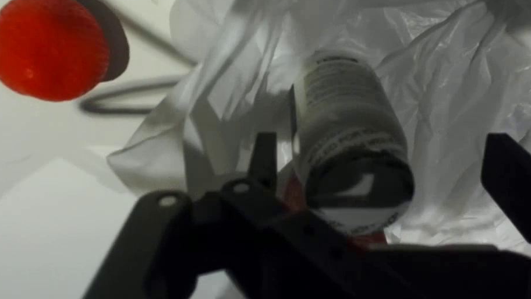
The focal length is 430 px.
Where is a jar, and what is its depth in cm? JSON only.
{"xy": [350, 118], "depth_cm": 15.7}
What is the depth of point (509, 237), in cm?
27.2
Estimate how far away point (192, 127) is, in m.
0.151
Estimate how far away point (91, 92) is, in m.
0.223
